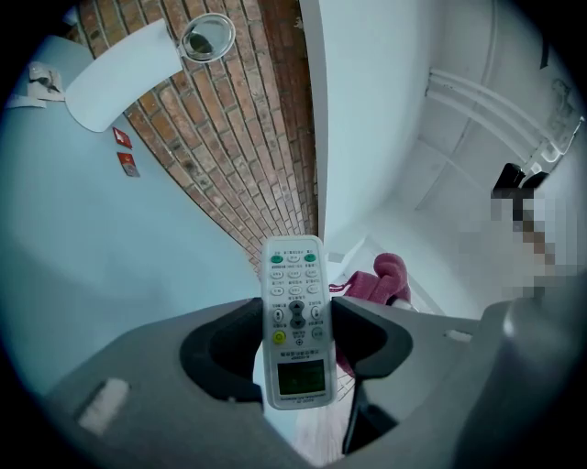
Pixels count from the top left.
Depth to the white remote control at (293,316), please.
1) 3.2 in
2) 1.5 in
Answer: 1) 3.2 in
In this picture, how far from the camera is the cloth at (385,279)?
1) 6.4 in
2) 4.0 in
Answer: 2) 4.0 in
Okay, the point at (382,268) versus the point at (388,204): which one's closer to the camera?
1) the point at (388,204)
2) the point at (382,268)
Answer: 2) the point at (382,268)
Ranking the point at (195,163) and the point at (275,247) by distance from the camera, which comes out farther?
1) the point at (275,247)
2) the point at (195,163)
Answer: 2) the point at (195,163)
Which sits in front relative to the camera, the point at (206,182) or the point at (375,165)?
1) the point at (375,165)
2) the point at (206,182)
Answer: 2) the point at (206,182)
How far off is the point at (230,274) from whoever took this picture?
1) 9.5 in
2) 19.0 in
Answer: 2) 19.0 in
